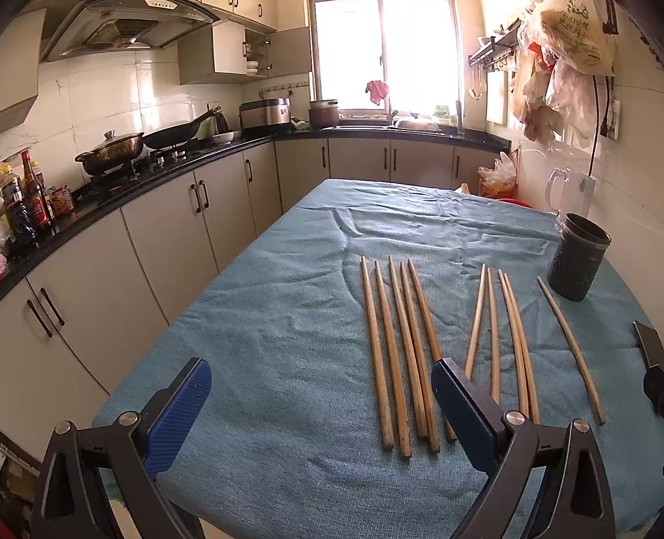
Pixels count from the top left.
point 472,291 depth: 292 millimeters.
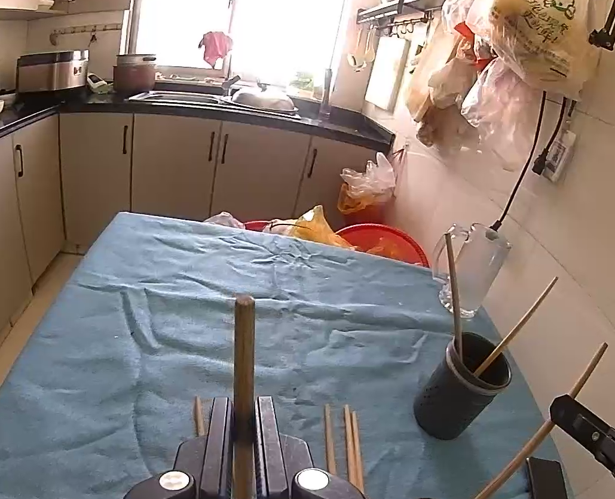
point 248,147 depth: 1472 millimeters.
